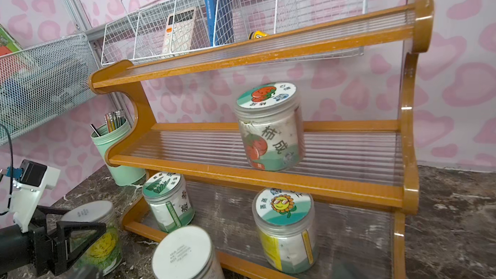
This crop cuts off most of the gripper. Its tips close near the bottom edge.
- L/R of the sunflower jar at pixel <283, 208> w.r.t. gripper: Right
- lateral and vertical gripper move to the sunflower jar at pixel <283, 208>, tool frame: Right by 95mm / down by 138mm
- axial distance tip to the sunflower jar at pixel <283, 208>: 197mm
